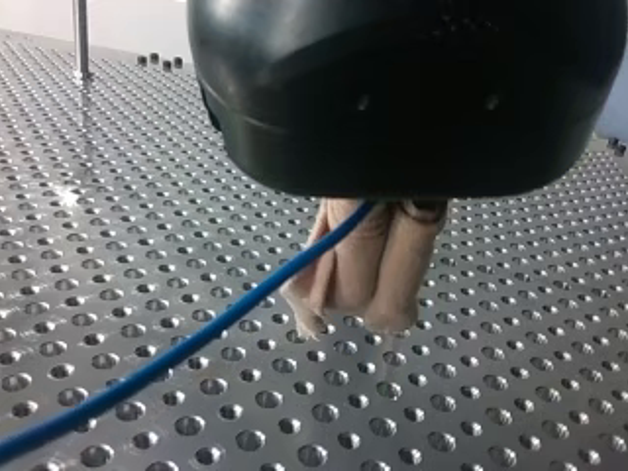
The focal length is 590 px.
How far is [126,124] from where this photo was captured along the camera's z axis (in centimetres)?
47.2

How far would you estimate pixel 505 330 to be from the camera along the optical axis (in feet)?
0.866

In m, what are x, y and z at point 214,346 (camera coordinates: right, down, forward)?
(-0.038, 0.042, 0.228)

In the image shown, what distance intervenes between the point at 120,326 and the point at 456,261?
6.93 inches

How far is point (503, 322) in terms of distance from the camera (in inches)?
10.62

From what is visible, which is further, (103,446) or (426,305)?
(426,305)

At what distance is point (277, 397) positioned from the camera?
20.8 cm

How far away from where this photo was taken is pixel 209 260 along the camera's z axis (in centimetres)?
28.9

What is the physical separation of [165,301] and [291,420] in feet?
0.280

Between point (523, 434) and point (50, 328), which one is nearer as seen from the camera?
point (523, 434)

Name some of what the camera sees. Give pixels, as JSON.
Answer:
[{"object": "blue cable", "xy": [161, 358]}]

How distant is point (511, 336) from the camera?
0.260 m

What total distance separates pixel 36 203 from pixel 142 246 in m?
0.072

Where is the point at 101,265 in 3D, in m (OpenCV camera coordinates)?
(-0.097, 0.014, 0.277)

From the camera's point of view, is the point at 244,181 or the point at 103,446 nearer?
the point at 103,446

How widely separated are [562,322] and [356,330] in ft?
0.337

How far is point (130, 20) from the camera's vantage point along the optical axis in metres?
1.150

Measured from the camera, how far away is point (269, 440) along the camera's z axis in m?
0.188
